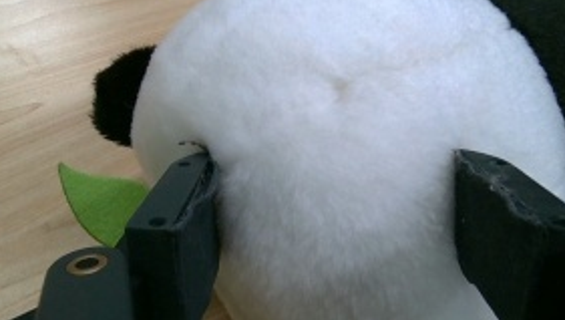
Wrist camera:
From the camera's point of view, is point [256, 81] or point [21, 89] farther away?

point [21, 89]

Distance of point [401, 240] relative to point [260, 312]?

about 35 mm

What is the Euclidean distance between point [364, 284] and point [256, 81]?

about 49 mm

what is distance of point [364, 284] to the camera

about 89 mm

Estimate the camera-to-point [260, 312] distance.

about 96 mm

